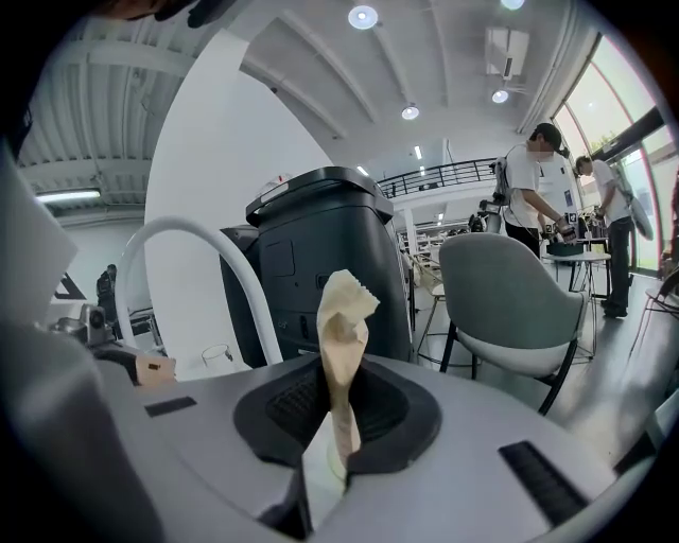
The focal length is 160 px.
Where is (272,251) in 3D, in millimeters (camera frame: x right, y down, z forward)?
(-263, -80, 572)

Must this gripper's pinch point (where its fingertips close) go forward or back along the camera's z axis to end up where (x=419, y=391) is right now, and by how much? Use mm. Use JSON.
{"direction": "back", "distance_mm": 54}

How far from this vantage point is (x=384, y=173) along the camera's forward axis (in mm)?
5326

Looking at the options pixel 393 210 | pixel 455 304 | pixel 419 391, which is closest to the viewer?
pixel 419 391

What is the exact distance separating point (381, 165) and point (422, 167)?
4.942 feet

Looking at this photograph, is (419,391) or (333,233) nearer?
(419,391)

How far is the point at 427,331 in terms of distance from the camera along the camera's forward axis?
3.836 feet

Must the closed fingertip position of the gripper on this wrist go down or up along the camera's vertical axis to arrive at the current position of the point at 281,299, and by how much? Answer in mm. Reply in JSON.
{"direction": "down", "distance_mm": 46}

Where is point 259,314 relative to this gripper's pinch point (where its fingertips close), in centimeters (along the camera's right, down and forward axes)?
(-6.4, -1.7, 2.1)

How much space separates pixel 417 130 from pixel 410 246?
3866 millimetres

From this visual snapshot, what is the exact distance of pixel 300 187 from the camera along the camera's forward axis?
414 mm

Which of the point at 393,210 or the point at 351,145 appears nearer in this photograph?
the point at 393,210

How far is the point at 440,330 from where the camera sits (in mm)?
1384

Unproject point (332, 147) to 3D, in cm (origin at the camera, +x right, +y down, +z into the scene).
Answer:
(-32.7, -428.8, 467.6)

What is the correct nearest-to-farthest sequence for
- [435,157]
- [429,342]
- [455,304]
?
[455,304], [429,342], [435,157]

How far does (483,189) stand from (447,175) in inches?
47.49

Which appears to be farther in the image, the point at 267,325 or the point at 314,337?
the point at 314,337

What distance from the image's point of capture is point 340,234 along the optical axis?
45.4 centimetres

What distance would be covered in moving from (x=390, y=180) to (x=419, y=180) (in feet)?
3.58

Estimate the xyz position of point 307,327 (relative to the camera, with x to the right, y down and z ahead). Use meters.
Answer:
(-0.120, 0.186, 0.529)

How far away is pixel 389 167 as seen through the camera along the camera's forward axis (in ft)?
16.70

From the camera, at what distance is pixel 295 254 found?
0.52 meters

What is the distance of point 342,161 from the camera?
511.9 centimetres

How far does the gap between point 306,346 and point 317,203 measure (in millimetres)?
487

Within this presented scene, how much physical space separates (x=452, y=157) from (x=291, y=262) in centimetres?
636.1

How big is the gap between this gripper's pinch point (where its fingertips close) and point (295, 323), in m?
0.49

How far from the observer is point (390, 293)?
488 mm
